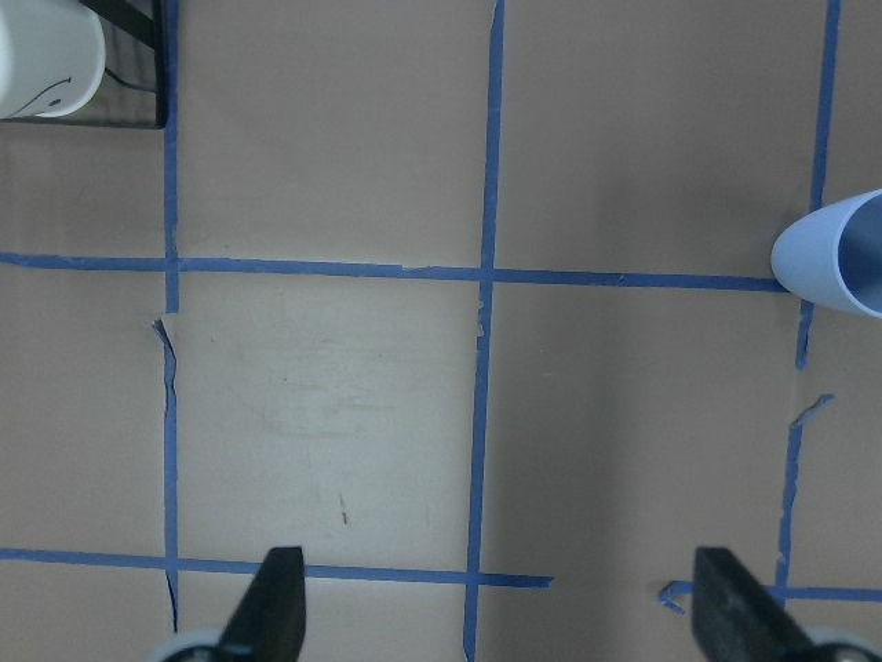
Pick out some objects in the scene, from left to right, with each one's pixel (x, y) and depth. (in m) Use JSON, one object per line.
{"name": "white cylinder", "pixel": [53, 51], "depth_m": 0.369}
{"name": "light blue cup", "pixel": [831, 257], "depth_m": 0.380}

